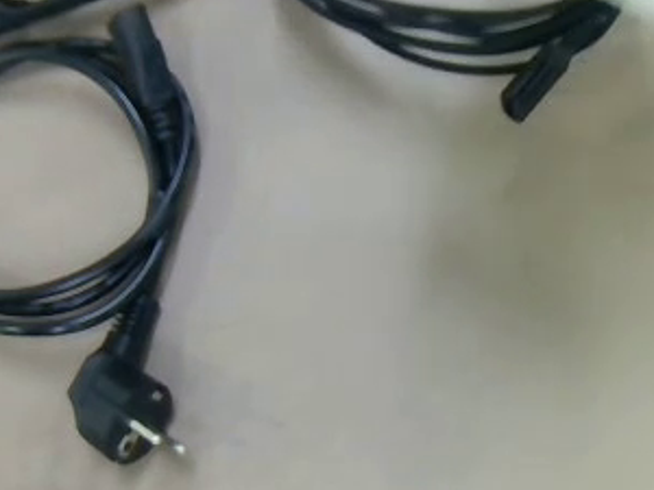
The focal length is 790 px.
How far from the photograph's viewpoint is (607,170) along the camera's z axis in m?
0.325

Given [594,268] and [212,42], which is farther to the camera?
[212,42]

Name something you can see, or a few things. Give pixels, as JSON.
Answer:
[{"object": "coiled cable", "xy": [38, 188]}]

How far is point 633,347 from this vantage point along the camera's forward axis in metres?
0.309

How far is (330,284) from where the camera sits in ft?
1.082

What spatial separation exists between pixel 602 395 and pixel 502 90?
139 mm

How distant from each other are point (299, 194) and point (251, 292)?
46 mm

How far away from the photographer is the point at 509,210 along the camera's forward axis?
327mm

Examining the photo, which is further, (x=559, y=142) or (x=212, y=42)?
(x=212, y=42)

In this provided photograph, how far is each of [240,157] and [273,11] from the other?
2.84 inches

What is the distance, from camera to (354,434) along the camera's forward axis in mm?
316

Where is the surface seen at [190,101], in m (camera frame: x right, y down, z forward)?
(-0.063, -0.066, 0.355)

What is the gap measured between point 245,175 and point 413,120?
0.076m

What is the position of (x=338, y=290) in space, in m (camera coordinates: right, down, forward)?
(0.005, 0.019, 0.329)

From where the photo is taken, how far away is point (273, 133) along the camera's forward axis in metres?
0.346

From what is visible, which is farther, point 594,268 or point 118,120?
point 118,120

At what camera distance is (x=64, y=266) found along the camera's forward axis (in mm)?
347

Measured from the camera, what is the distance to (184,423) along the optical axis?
0.326m
